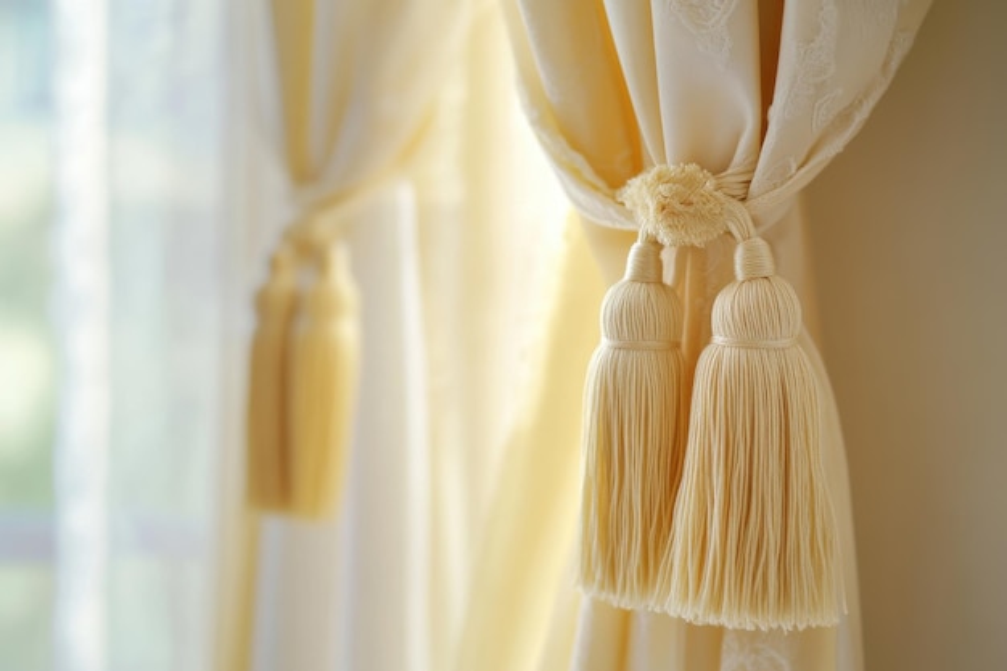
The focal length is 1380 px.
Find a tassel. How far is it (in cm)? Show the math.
Position in the image: (755, 469)
Endpoints: (742, 208), (752, 626)
Span in the image = sqrt((752 - 742)**2 + (626 - 208)**2) = 418 px
True span ~ 15.8 cm
Depth = focal length * true span / span in the image = 1380 * 15.8 / 418 = 52.2 cm
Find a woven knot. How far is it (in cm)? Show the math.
Position in the image: (678, 205)
Endpoints: (621, 189), (726, 218)
Span in the image = sqrt((726 - 621)**2 + (218 - 189)**2) = 109 px
True span ~ 4.2 cm
Depth = focal length * true span / span in the image = 1380 * 4.2 / 109 = 53.2 cm
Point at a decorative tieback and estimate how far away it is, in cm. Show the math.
Position in the image: (732, 441)
Endpoints: (678, 168), (726, 625)
Span in the image = sqrt((726 - 678)**2 + (625 - 168)**2) = 460 px
True span ~ 17.6 cm
Depth = focal length * true span / span in the image = 1380 * 17.6 / 460 = 52.8 cm
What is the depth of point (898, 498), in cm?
63.4
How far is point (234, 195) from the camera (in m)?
0.80
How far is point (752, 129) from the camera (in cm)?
54.0
